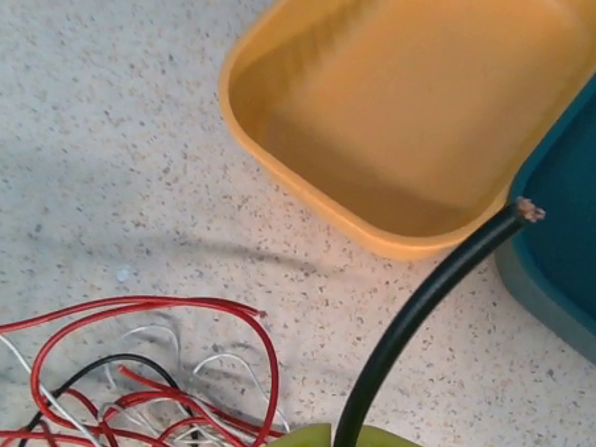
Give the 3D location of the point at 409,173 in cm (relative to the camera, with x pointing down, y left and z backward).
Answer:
(-3.1, -6.9, -31.8)

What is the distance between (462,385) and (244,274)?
14.0 cm

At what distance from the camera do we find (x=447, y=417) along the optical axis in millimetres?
269

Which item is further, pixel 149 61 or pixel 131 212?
pixel 149 61

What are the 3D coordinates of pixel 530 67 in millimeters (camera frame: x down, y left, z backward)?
(-102, -153, -336)

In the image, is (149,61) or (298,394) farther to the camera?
(149,61)

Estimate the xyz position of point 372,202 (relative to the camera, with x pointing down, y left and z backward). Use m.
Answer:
(-0.012, -0.046, -0.313)

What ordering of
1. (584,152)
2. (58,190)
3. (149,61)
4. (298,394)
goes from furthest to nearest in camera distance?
1. (149,61)
2. (58,190)
3. (584,152)
4. (298,394)

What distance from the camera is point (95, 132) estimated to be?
35.0 centimetres

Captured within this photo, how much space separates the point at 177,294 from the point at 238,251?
4.3 cm

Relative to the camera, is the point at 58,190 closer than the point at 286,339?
No

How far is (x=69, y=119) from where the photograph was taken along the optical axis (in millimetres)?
355

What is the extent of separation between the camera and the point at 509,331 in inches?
11.11

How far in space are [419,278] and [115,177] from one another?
0.200 metres

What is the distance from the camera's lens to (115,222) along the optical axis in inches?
12.85

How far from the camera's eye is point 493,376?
27.4cm

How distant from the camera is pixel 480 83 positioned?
0.336 meters

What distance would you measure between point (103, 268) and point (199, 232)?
0.061 meters

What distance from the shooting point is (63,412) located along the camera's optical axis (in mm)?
282

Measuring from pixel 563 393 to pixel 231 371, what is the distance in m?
0.185

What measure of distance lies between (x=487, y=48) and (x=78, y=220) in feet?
0.939

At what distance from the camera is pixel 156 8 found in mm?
381

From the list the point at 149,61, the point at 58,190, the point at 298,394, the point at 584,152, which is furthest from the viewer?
the point at 149,61
